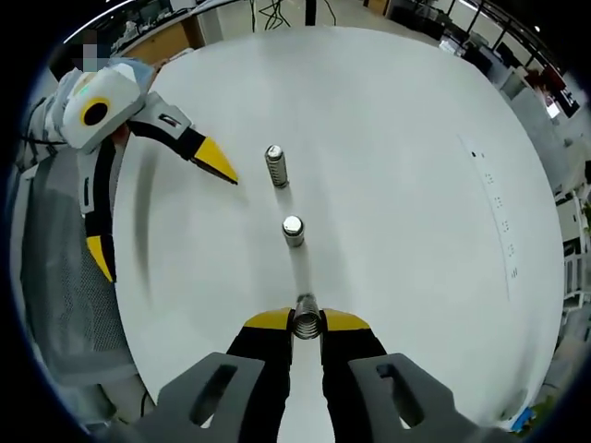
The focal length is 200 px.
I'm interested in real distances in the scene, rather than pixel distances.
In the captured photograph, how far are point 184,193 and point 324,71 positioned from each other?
0.930ft

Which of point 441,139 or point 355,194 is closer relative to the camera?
point 355,194

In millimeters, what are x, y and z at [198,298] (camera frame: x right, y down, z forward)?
(-105, 73, 167)

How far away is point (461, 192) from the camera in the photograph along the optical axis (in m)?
0.201

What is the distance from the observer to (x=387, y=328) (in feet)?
0.534

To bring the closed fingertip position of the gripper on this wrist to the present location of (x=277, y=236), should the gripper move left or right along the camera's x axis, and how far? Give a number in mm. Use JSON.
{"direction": "left", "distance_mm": 28}

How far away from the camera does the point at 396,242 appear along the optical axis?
0.603ft

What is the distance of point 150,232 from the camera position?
183 millimetres

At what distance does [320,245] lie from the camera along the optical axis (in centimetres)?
18.2

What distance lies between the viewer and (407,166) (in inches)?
8.10

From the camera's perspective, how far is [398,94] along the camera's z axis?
0.792ft

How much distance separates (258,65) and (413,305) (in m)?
0.422

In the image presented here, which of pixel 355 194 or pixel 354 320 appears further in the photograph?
pixel 355 194

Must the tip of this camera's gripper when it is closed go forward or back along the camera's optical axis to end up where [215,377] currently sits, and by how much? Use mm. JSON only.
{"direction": "back", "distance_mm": 81}

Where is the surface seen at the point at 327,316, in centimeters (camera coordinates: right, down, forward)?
(1.4, 5.0, 10.1)

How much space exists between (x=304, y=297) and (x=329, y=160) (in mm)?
144

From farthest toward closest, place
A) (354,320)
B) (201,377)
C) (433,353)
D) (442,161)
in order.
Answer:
(442,161)
(433,353)
(354,320)
(201,377)

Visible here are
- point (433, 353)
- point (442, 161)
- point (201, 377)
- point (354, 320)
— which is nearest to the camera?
point (201, 377)

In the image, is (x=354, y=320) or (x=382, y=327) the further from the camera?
(x=382, y=327)

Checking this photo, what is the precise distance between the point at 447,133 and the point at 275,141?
0.270 metres

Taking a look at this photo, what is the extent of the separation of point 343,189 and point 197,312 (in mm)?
197

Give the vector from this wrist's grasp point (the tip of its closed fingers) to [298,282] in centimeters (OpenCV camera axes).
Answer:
(-0.8, -1.0, 4.8)

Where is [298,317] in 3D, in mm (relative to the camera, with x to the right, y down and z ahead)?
(-3, 56, 109)

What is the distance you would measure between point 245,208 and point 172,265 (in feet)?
0.341

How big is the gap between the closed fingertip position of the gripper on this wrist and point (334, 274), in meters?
0.059

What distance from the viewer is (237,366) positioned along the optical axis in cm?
5.2

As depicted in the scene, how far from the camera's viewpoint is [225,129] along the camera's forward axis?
21.5cm
